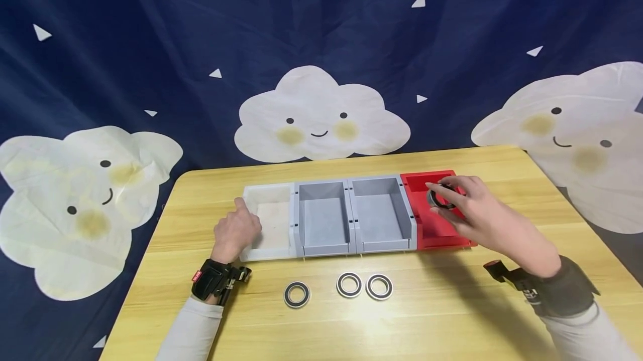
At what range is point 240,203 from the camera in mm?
515

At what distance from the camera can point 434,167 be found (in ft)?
2.03

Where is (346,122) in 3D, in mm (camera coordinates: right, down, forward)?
(59, -164, 600)

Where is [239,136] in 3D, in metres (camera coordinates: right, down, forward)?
(-0.217, -0.127, 0.611)

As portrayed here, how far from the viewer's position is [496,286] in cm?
44.9

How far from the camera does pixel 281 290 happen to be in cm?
47.5

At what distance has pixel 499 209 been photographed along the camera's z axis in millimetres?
307

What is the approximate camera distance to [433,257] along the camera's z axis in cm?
49.3

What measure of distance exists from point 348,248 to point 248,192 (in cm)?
26.7

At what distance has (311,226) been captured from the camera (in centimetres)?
56.1

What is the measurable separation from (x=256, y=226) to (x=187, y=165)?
377 mm

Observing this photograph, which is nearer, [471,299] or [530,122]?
[471,299]

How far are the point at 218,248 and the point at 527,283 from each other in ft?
1.54

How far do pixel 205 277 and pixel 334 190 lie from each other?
1.073ft

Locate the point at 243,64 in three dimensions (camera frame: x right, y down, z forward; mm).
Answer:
(-157, -256, 467)

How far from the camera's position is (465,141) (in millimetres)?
668

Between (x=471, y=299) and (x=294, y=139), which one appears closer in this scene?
(x=471, y=299)

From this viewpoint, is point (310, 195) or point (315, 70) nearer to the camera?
point (315, 70)

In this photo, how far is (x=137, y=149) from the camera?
580mm

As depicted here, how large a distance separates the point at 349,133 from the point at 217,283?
0.47 metres

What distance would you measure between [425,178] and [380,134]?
0.18 metres
